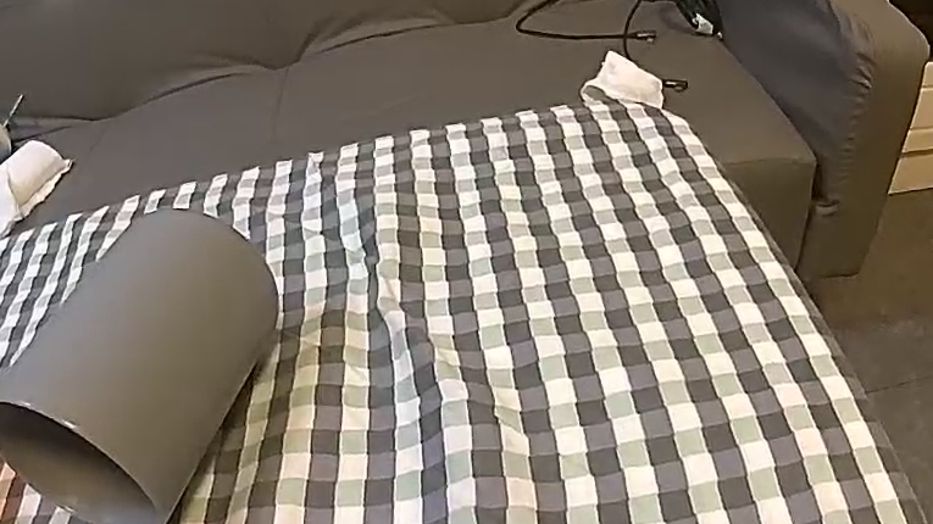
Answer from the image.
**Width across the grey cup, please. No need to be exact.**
67mm

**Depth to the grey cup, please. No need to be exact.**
The grey cup sits about 207mm away.

